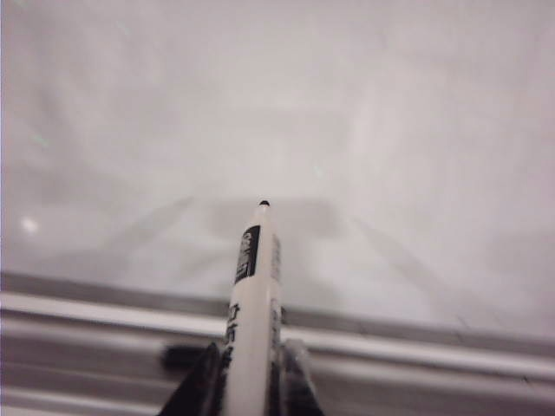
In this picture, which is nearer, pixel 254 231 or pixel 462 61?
pixel 254 231

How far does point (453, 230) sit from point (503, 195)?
35 millimetres

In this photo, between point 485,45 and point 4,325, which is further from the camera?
point 4,325

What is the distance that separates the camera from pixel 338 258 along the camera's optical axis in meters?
0.270

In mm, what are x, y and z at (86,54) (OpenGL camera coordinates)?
(-106, 82, -214)

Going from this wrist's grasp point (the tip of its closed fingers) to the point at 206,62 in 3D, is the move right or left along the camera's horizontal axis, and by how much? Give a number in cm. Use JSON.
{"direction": "left", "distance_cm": 3.2}

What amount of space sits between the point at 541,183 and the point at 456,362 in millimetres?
149

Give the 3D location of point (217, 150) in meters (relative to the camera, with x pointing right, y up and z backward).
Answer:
(-0.039, 0.034, -0.237)

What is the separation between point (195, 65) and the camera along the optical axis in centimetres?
21.3

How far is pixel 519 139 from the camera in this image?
22.2 centimetres

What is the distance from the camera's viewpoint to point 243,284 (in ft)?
0.381

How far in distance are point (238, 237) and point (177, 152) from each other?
0.227 ft

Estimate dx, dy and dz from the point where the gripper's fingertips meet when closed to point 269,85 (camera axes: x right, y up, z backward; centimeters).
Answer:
(0.2, 10.4, -12.0)

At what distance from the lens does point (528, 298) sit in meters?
0.276

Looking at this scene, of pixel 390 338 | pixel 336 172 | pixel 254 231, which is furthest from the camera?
pixel 390 338

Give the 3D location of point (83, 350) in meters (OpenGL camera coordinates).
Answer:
(-0.145, -0.105, -0.288)

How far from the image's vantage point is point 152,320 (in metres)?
0.305

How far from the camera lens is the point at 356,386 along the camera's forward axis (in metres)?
0.286

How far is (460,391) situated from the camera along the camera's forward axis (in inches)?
11.51

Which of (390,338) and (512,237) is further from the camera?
(390,338)

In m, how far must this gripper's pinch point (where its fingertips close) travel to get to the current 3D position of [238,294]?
0.022

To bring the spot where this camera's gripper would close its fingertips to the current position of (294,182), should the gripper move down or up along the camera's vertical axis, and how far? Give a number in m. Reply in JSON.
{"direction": "up", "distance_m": 0.052}

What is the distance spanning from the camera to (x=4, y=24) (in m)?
0.208

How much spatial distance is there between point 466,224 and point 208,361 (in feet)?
0.693

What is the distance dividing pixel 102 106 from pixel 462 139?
20.6cm

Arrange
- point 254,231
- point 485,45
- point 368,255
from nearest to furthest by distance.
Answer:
point 254,231
point 485,45
point 368,255

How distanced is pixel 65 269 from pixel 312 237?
0.184 meters
